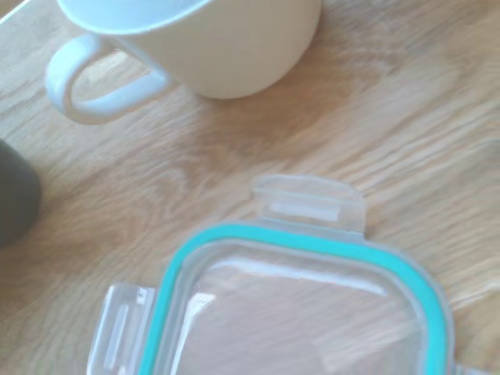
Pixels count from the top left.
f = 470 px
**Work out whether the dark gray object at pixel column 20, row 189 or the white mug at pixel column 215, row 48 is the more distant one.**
the dark gray object

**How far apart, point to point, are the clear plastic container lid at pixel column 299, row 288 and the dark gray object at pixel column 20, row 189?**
16.2cm

